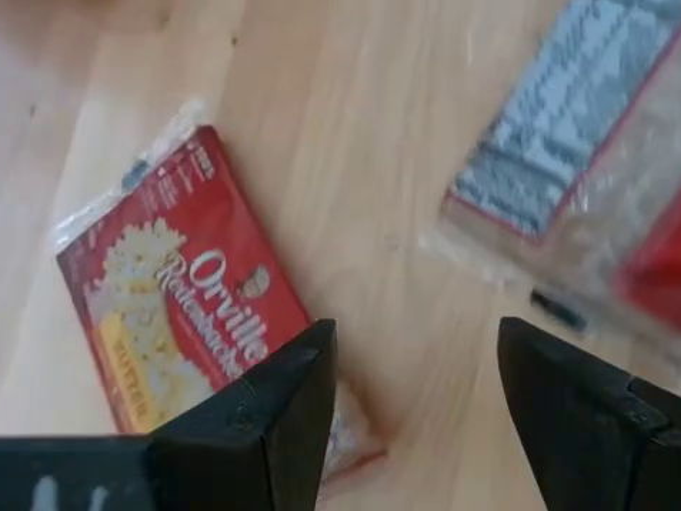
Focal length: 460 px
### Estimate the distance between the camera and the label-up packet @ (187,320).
I'd estimate 19.4 cm.

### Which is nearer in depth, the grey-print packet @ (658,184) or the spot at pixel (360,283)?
Going with the grey-print packet @ (658,184).

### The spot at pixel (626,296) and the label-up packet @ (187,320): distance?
I'd say 16.2 cm.

